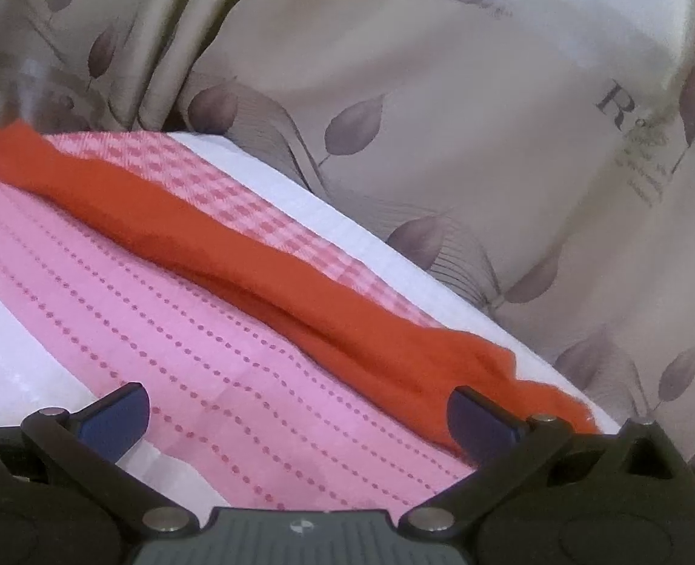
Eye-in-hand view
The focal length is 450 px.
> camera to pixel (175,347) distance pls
I'd estimate 185 mm.
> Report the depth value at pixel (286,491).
Roughly 155 mm.
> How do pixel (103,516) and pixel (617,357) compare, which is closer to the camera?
Pixel (103,516) sits closer.
